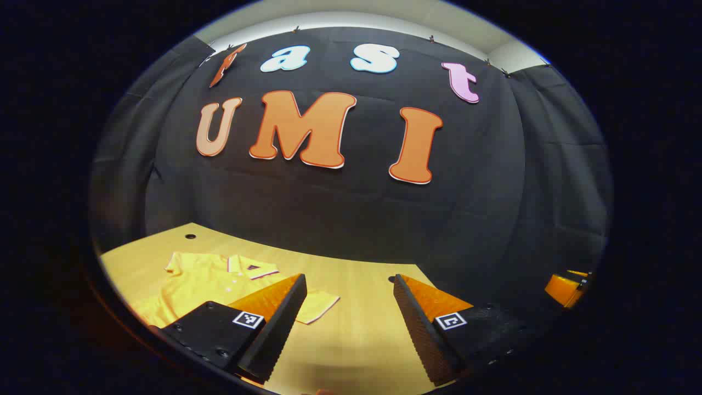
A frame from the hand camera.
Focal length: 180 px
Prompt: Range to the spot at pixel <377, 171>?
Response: It's roughly 607 millimetres from the lens.

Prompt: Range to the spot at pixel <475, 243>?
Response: It's roughly 591 millimetres from the lens.

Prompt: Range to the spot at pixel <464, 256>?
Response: It's roughly 611 millimetres from the lens.

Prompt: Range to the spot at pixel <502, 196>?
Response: It's roughly 524 millimetres from the lens.

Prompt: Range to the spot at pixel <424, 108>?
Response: It's roughly 526 millimetres from the lens.

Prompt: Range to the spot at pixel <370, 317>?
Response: It's roughly 387 millimetres from the lens.

